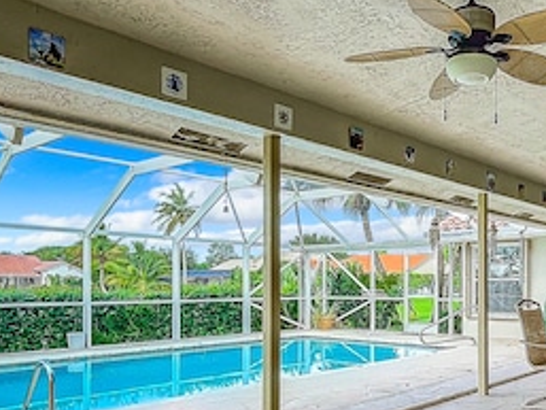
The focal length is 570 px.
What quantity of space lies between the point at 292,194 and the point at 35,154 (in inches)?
185

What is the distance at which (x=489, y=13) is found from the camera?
2.61m

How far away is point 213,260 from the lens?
13770mm

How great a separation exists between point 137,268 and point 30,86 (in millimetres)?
9259

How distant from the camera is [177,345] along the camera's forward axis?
453 inches

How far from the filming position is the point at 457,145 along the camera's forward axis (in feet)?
18.6

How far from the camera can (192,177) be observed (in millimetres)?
10849

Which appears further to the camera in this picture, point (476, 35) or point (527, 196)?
point (527, 196)

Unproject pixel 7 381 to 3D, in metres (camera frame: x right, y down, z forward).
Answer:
(-3.68, 2.63, 9.04)

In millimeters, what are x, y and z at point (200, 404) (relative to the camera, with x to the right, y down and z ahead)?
(-706, 2111, 6042)

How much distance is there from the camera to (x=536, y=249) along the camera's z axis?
11248mm

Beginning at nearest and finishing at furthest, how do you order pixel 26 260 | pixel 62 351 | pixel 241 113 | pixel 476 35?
pixel 476 35
pixel 241 113
pixel 62 351
pixel 26 260

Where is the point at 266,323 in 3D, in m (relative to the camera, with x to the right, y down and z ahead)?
(-0.02, 0.86, 4.06)

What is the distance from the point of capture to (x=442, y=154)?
5711 mm

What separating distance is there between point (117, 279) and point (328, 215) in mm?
5003

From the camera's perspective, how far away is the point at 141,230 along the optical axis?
1202 centimetres

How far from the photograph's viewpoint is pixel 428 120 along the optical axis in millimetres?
4857

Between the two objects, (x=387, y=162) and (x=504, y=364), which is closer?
(x=387, y=162)

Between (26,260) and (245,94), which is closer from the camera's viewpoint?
(245,94)

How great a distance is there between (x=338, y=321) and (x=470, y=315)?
12.8 feet

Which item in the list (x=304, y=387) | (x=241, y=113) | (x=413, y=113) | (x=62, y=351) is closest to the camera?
(x=241, y=113)

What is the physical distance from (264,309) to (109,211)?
754 cm

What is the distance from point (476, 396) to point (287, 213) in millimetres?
8249
